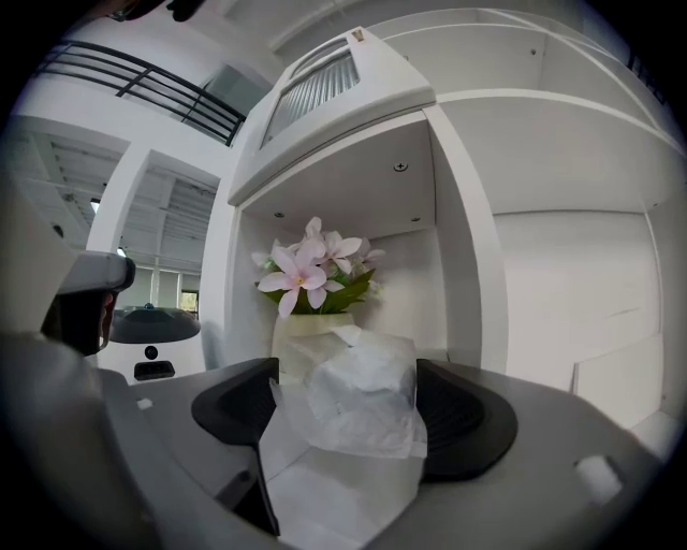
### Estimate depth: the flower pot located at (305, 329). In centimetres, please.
The camera is 17.9 cm from the flower pot located at (305, 329).

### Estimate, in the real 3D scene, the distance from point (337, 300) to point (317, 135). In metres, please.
They're about 0.181 m apart.

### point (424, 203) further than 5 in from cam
yes

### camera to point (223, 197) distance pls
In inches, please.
Depth: 41.0 in.

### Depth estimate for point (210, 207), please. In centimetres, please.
Roughly 186.0 cm from the viewpoint.

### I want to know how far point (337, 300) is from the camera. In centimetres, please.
19.9 cm.

